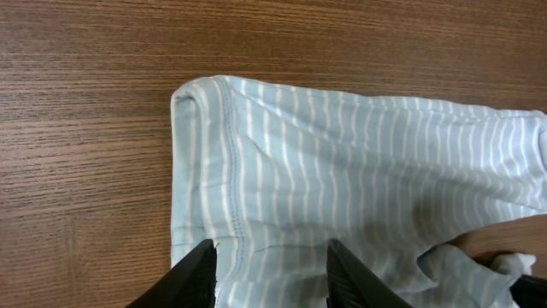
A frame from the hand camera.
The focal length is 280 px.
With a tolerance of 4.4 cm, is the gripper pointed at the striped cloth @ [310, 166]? Yes.
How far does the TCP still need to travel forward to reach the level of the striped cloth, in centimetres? 8.4 cm.
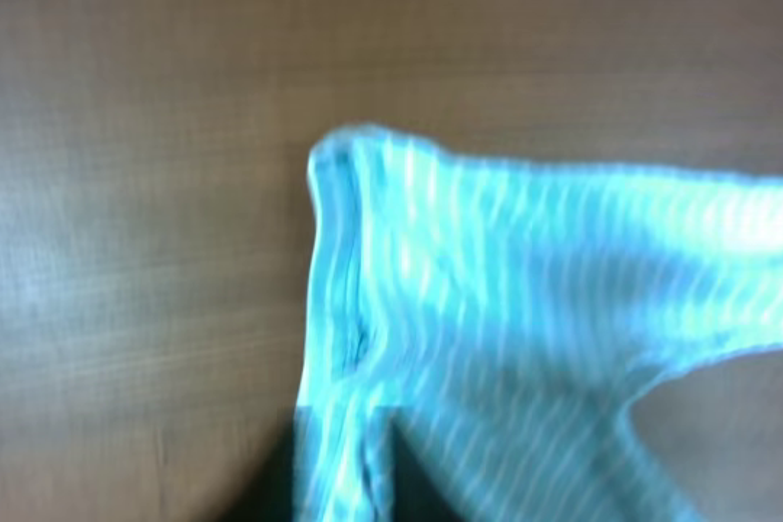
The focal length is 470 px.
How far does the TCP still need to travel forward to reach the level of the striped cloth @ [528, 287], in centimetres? 12.2 cm.
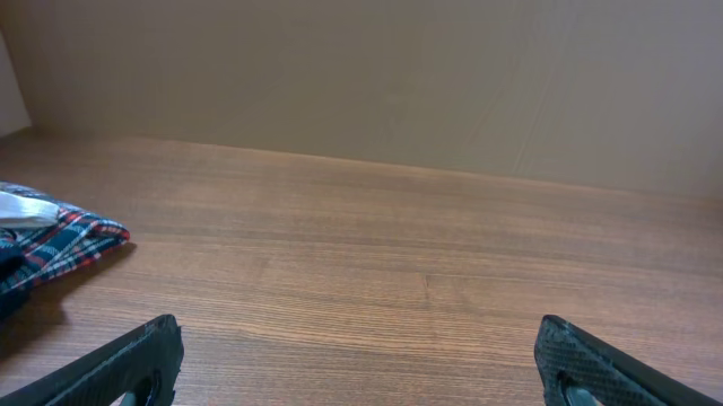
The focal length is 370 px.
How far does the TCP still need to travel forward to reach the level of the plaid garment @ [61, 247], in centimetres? 19.6 cm.
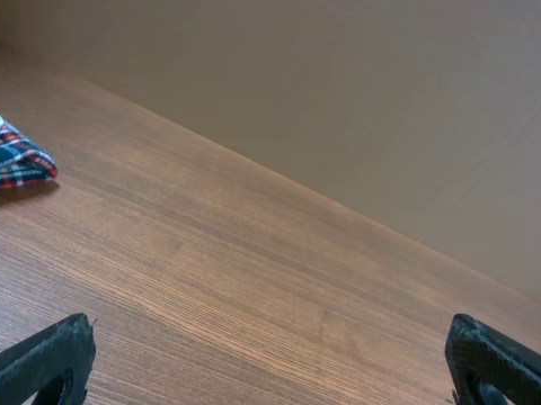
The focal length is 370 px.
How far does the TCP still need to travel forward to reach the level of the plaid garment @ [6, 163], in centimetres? 22.9 cm.
